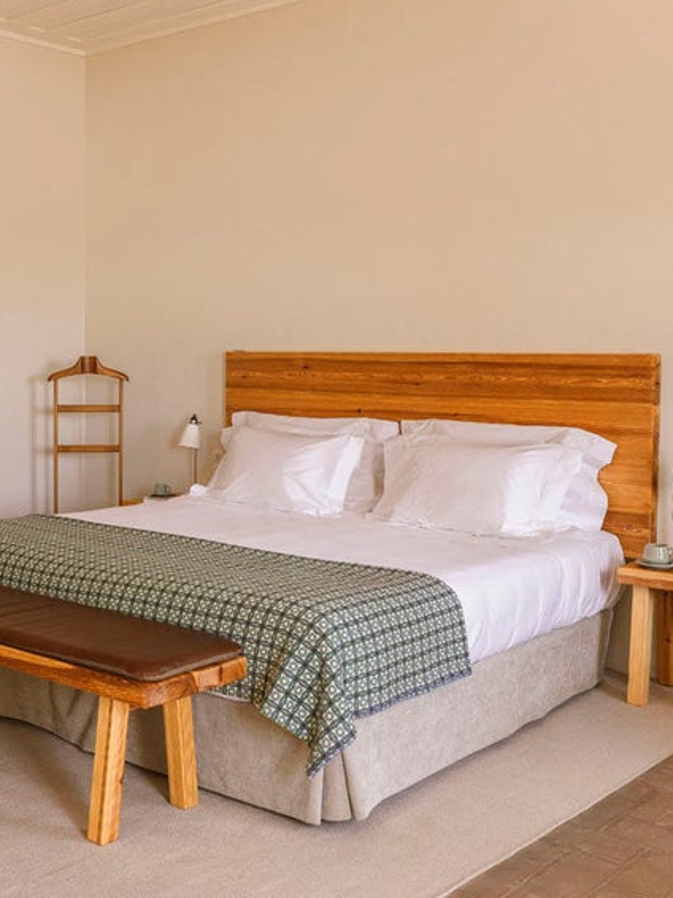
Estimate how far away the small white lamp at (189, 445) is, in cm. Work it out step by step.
Opposite edges: (193, 414), (193, 484)
Real size ≈ 35.1 cm
Apparent size = 484 - 414 = 70 px
Focal length ≈ 1170 px
Depth = focal length * real size / apparent size = 1170 * 35.1 / 70 = 586.7 cm
